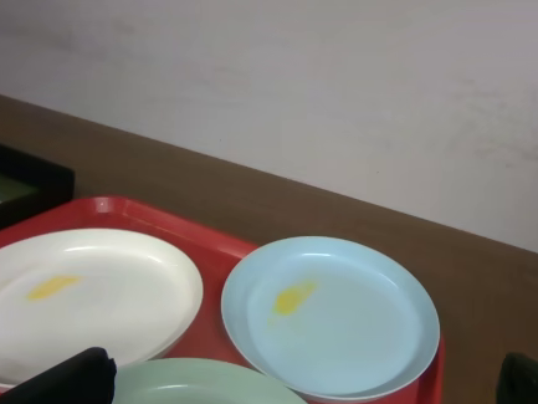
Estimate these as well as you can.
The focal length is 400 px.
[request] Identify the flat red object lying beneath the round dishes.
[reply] It is a red tray.
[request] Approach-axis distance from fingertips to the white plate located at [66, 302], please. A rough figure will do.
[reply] 20 centimeters
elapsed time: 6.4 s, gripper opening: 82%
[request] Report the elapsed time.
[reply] 6.4 s
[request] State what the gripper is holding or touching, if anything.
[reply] The gripper doesn't appear to be holding anything.
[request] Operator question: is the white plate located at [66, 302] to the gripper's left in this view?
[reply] yes
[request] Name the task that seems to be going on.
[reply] Handling or clearing stained plates
